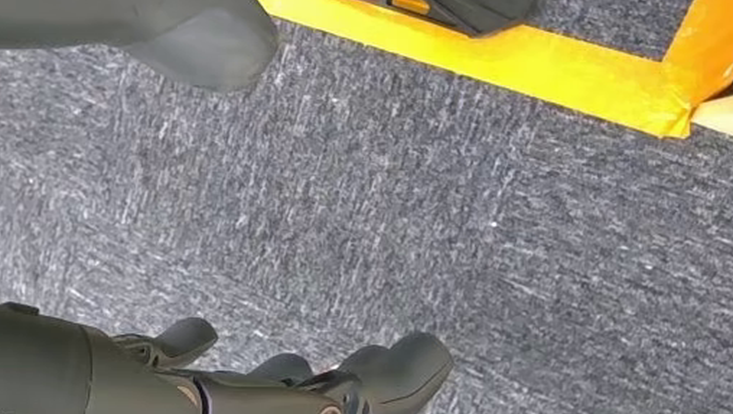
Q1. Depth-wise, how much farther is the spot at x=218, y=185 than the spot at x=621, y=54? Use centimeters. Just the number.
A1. 15.3

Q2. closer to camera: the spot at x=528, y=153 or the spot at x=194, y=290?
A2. spot at x=528, y=153

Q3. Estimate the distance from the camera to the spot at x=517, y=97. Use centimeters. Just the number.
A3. 65.5

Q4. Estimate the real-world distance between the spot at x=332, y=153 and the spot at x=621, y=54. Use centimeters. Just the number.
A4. 30.7

